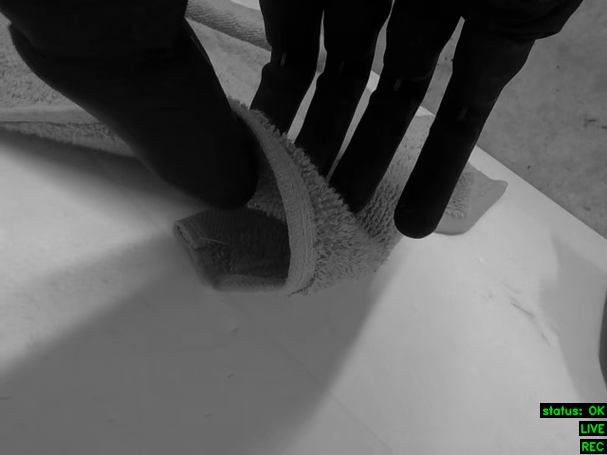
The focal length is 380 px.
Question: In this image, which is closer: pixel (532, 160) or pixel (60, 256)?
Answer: Pixel (60, 256), I think.

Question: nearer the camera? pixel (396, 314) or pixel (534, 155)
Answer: Pretty sure it's pixel (396, 314).

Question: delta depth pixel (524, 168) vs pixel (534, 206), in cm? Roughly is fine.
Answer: Pixel (524, 168) is 10 cm farther back.

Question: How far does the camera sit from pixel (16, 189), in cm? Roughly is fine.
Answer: It's roughly 13 cm from the lens.

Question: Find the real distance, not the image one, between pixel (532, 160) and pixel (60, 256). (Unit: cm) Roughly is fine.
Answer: Around 60 cm.

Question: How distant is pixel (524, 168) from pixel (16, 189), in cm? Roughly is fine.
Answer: Around 61 cm, point to point.

